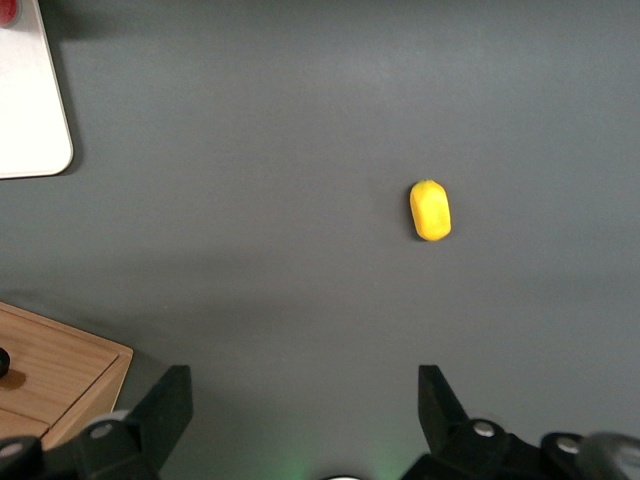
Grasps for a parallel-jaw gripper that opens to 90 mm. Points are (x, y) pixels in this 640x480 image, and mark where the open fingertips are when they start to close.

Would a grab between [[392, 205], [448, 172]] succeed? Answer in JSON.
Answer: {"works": true}

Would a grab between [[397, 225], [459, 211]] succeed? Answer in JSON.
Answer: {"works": true}

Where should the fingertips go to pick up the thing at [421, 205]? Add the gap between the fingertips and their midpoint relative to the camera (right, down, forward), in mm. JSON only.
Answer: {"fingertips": [[396, 219], [457, 201]], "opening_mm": 85, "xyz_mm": [138, -41, 521]}

